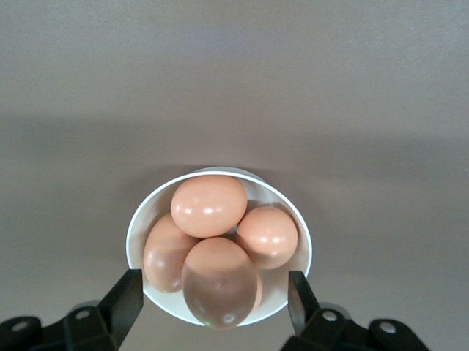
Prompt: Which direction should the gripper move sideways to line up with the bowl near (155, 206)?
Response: left

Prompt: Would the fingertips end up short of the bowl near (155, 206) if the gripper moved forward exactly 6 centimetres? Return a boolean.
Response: false

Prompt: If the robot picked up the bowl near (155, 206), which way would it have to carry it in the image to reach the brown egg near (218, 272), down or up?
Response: down

